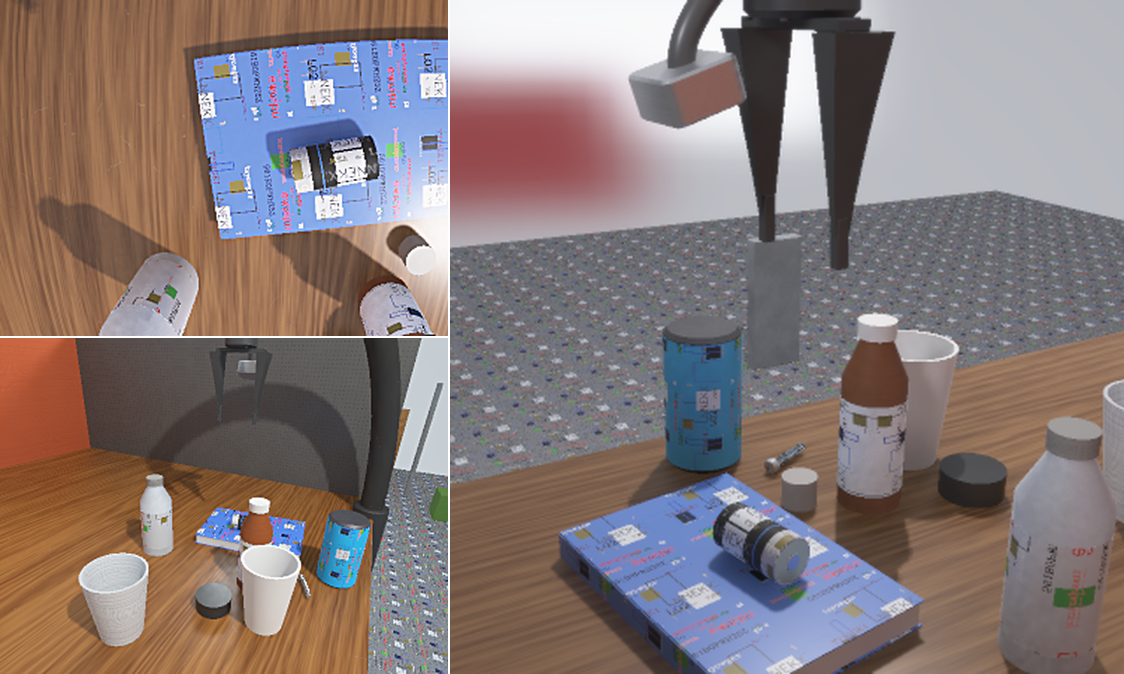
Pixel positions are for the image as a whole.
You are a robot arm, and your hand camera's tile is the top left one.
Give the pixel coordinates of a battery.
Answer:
(335, 163)

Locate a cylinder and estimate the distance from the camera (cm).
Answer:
[417, 254], 30.2 cm

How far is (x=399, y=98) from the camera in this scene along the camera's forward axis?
0.919 feet

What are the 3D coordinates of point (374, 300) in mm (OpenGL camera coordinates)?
(127, -113, -308)

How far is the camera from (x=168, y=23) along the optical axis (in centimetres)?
31.1

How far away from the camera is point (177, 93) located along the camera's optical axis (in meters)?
0.324

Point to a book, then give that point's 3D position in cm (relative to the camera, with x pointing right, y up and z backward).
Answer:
[332,106], at (8.0, 4.7, -28.9)

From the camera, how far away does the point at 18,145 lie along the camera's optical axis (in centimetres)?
35.6

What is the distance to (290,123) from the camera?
297 millimetres

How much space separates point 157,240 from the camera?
357mm

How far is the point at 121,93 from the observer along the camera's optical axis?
0.330 metres

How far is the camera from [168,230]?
0.353 meters
